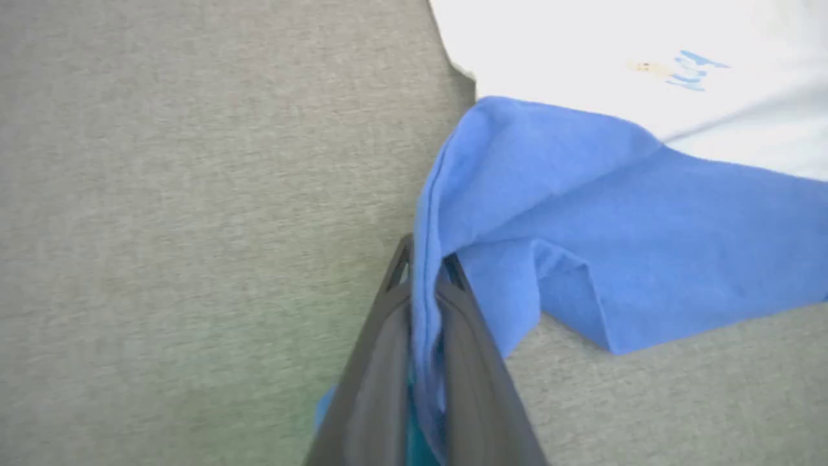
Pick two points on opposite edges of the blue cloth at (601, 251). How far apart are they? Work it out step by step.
Physical span: about 9.8 cm
Edges: (540, 104), (642, 347)
Span in pixels = sqrt((642 - 540)^2 + (347 - 104)^2) = 264 px
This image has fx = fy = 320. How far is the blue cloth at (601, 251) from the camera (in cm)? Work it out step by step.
Depth = focal length * physical span / span in pixels = 320 * 9.8 / 264 = 11.9 cm
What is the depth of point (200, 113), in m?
0.133
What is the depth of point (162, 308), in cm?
11.4
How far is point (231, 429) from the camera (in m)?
0.107
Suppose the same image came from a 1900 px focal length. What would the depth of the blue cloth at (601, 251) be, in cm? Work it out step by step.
Depth = focal length * physical span / span in pixels = 1900 * 9.8 / 264 = 70.5 cm
